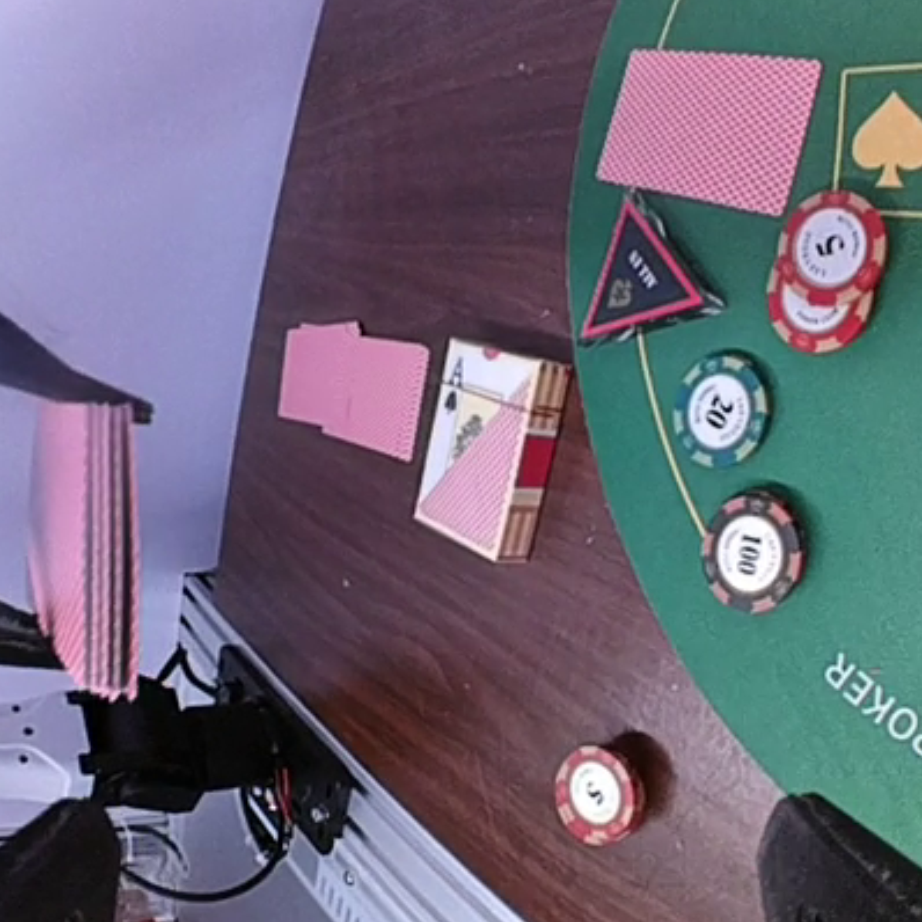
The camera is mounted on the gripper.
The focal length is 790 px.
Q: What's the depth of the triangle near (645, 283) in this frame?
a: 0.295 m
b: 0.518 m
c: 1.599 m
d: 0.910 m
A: a
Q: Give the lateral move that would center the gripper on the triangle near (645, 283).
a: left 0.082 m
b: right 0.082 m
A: b
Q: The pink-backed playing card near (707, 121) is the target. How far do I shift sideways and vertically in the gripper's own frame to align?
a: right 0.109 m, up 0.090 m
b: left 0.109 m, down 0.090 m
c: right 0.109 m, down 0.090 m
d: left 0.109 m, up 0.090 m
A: a
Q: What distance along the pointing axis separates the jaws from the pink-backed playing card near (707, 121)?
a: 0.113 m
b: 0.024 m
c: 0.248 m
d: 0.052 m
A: c
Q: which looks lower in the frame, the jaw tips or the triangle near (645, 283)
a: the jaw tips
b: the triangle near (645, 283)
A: a
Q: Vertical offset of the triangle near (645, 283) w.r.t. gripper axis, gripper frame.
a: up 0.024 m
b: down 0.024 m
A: a
